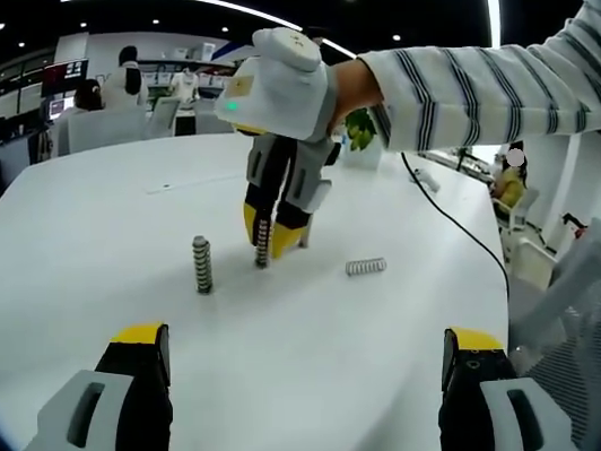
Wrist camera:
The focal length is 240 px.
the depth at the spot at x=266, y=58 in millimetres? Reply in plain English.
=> Roughly 124mm.
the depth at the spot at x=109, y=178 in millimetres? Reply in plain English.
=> Roughly 420mm.
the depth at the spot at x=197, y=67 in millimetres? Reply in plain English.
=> Roughly 4479mm.
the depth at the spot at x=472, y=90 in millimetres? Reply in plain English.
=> Roughly 145mm.
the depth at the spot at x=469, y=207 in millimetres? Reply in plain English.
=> Roughly 660mm.
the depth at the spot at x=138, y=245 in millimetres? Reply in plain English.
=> Roughly 249mm.
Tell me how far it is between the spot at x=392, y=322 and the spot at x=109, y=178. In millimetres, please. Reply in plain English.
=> The distance is about 615mm.
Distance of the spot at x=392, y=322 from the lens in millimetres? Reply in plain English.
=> Somewhere near 211mm.
